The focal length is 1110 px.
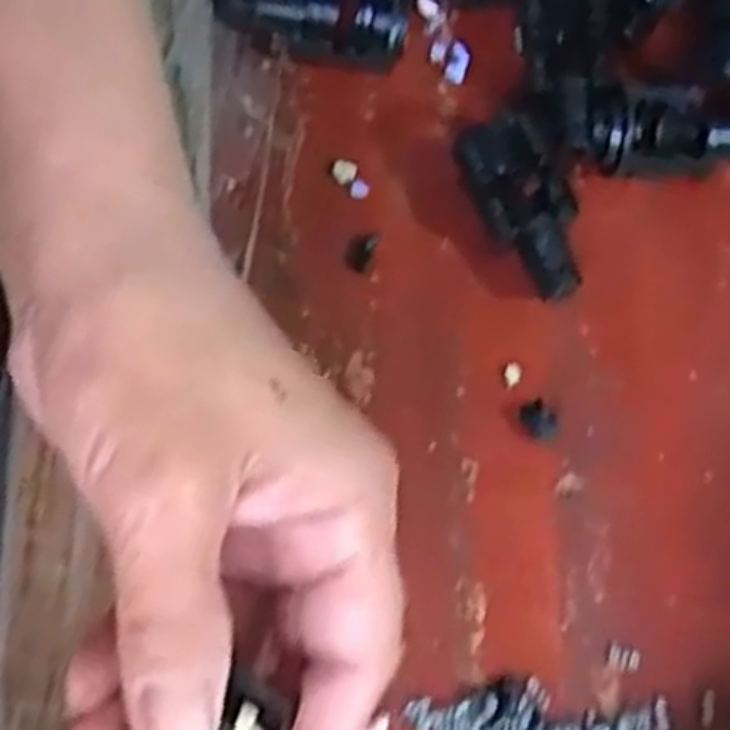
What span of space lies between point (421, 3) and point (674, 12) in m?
0.076

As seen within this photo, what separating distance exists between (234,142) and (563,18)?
10.8 cm

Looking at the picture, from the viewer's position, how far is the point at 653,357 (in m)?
0.327

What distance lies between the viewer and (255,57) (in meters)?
0.343

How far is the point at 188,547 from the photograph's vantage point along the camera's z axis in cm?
19.5

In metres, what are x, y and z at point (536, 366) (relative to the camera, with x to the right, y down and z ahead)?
(0.049, 0.001, 0.317)

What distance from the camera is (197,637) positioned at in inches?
7.72

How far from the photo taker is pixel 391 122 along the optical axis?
13.33 inches

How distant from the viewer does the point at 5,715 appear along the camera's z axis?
0.851 feet

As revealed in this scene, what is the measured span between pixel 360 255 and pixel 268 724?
148mm

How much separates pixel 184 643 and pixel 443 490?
121 millimetres

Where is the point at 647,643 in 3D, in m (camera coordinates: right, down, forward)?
(0.076, 0.075, 0.292)

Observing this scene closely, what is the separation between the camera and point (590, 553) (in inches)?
11.83

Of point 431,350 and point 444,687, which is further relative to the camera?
point 431,350

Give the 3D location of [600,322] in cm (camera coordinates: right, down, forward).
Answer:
(7.0, -1.2, 32.6)

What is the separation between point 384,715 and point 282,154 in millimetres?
162

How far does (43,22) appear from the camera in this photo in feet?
0.737

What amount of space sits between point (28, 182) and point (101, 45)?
0.034 m

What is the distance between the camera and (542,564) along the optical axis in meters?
0.298
